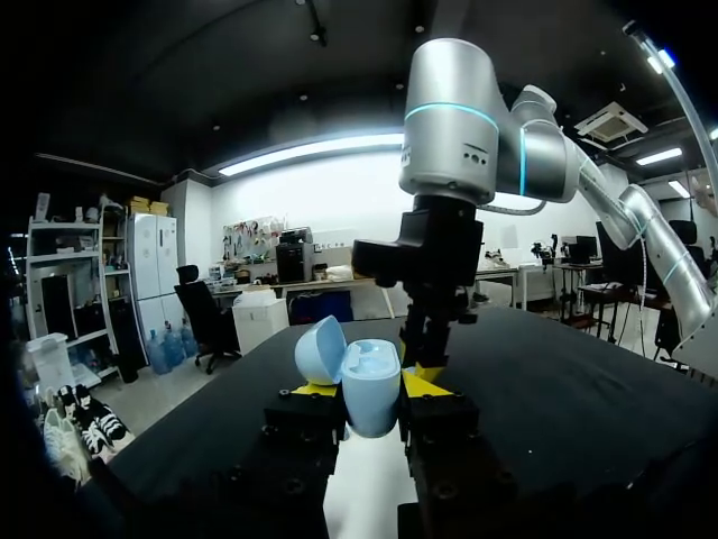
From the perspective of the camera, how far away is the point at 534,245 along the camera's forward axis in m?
2.565

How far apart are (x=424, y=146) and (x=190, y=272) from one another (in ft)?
7.593

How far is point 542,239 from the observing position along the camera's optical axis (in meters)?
2.851

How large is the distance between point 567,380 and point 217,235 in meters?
4.199

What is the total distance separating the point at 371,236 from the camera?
9.995 ft

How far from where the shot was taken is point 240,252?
315.8 centimetres

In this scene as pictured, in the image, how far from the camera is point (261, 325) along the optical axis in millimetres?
2012

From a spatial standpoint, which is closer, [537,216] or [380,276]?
[380,276]

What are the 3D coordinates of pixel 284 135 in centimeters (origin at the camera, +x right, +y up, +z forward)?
(-124.7, 201.8, 261.1)

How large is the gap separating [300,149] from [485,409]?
10.461 ft

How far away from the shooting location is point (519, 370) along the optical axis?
0.278 m

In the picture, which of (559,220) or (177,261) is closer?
(177,261)

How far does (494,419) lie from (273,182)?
3729mm

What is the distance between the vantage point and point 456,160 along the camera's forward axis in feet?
0.545

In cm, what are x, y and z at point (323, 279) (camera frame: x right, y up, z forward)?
(-60.5, 4.5, 272.2)

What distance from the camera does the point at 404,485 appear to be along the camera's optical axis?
124 mm

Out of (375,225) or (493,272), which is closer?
(493,272)
